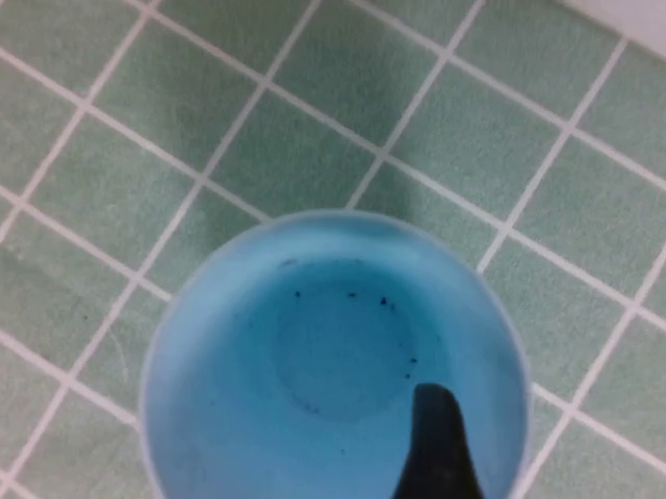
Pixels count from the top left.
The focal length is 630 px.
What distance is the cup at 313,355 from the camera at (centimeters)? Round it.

around 24 cm

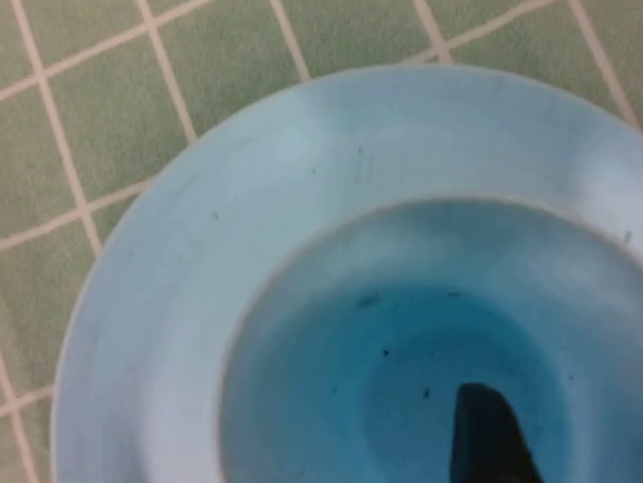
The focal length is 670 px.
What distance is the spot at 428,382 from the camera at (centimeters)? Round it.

around 18 cm

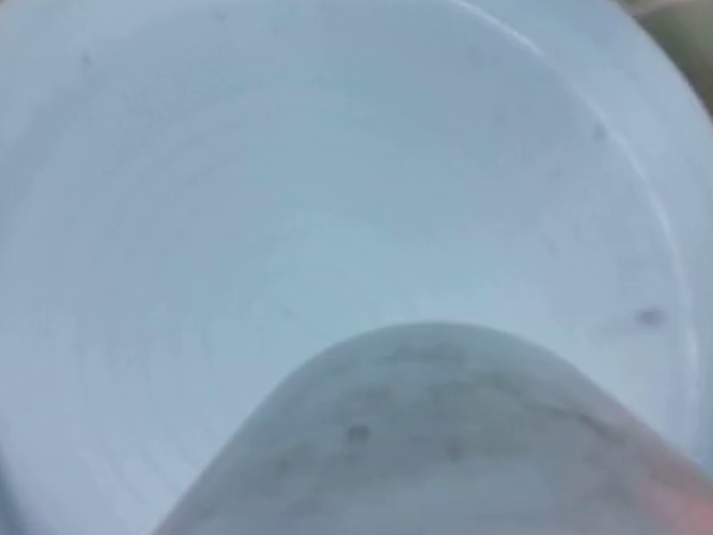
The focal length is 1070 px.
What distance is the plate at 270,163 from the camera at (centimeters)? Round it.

around 25 cm

